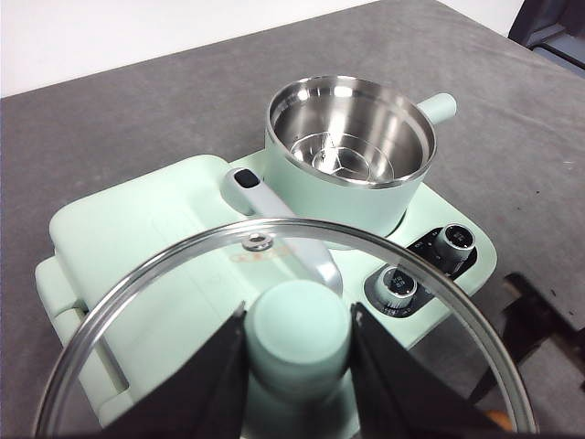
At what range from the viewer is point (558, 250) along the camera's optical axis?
0.50 metres

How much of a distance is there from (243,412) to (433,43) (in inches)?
33.75

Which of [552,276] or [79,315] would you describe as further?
[552,276]

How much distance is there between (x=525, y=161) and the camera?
1.997 feet

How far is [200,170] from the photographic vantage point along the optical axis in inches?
15.49

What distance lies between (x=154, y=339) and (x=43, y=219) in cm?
24.5

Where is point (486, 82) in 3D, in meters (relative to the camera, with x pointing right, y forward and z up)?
(0.333, 0.743, 0.244)

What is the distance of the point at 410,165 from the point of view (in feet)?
1.32

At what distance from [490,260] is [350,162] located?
0.555 ft

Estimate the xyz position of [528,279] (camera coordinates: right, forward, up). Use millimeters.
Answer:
(258, 469, -67)

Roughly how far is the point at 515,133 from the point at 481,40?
1.006ft

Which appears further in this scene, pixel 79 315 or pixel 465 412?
pixel 79 315

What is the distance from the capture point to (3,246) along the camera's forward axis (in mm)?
413

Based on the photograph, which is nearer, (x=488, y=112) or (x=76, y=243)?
(x=76, y=243)

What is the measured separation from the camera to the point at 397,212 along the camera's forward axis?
0.38m

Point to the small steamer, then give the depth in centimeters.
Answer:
(347, 151), 44.5 centimeters

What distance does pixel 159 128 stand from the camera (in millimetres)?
555

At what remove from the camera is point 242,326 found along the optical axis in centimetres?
10.8
